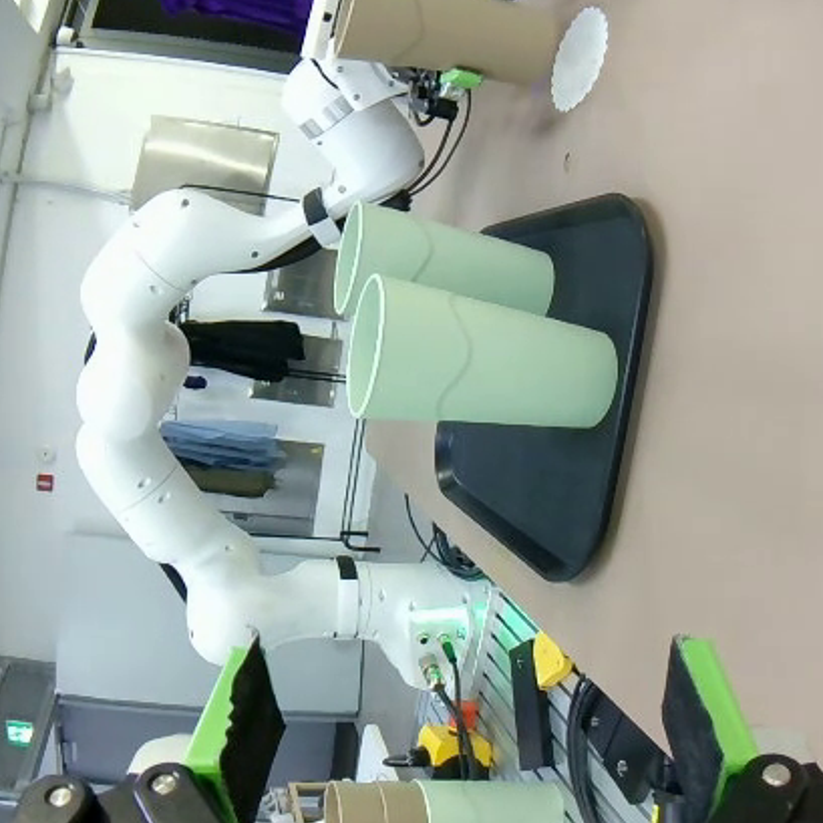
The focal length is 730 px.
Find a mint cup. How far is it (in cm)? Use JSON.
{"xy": [391, 244], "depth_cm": 48.9}
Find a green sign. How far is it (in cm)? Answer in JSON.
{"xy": [19, 729], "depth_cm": 373.7}
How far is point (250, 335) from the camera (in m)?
3.90
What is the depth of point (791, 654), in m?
0.29
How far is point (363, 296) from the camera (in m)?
0.45
